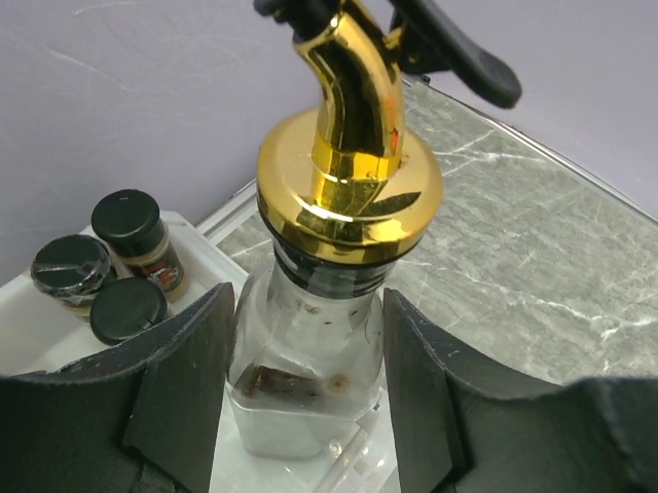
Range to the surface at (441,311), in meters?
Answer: The camera is 0.359 meters from the surface at (441,311).
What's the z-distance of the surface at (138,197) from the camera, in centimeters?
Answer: 26.1 centimeters.
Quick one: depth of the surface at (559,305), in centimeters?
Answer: Roughly 37.4 centimeters from the viewpoint.
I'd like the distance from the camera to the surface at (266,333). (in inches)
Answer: The depth is 5.2 inches.
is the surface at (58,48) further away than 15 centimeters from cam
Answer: yes
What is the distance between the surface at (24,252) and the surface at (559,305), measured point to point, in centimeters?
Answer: I'd say 44.2 centimeters.
